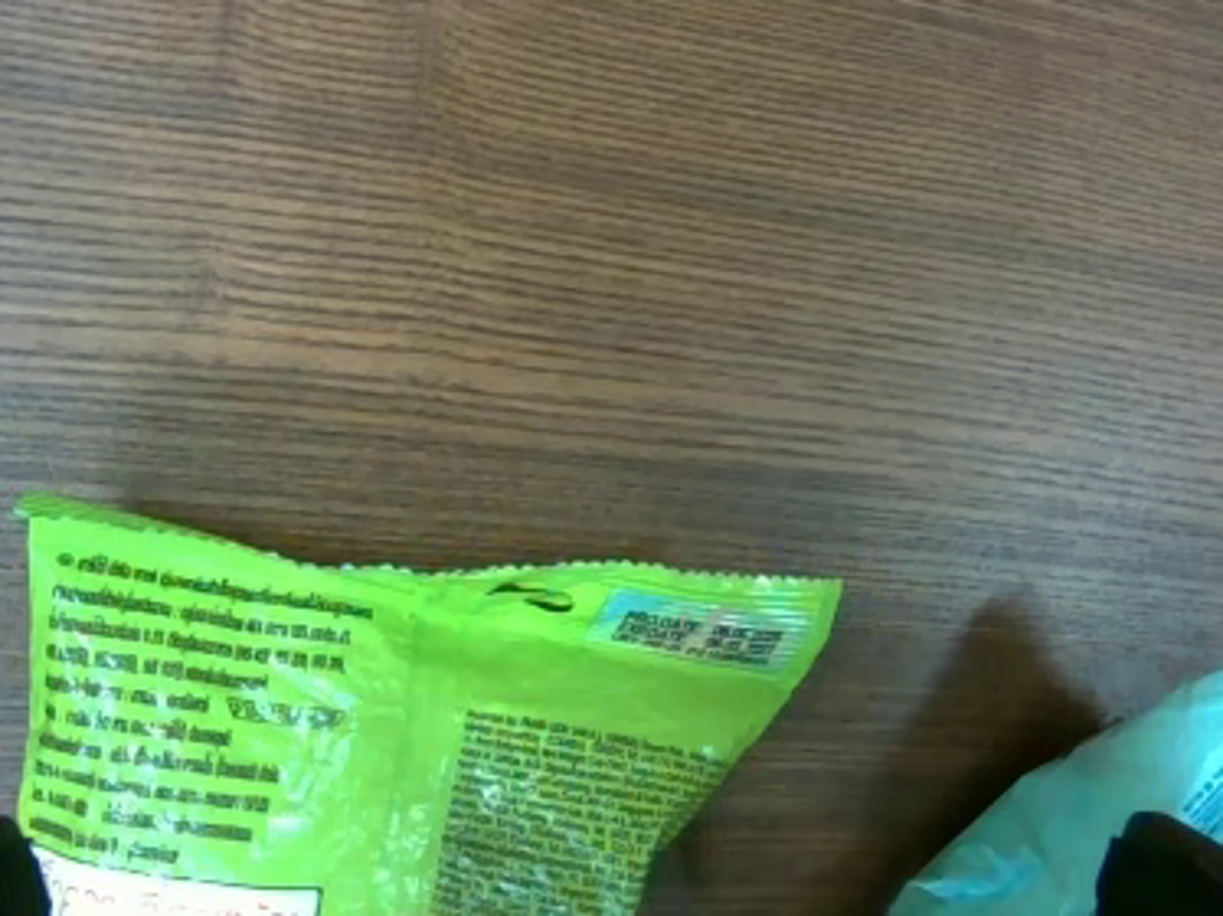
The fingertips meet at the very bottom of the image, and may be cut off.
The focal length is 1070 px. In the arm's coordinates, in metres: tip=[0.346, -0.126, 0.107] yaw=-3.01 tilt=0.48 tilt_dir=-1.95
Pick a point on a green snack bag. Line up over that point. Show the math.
Green snack bag: pixel (367, 763)
Where the gripper would land: (442, 674)
Offset right in the image ~ -0.013 m
Offset up in the image ~ -0.014 m
Image right, in the arm's axes = (cos(yaw), sin(yaw)) = (cos(-3.01), sin(-3.01)) = (-0.991, -0.131)
Image up, in the arm's axes = (-sin(yaw), cos(yaw)) = (0.131, -0.991)
Move = offset right * image right + offset up * image up = -0.013 * (-0.991, -0.131) + (-0.014) * (0.131, -0.991) = (0.011, 0.016) m
Target = tip + move = (0.346, -0.126) + (0.011, 0.016) = (0.357, -0.110) m
Length of the move = sqrt(0.011**2 + 0.016**2) = 0.019 m
Lined up before the move (within 0.02 m)? 0.019 < 0.02, so yes
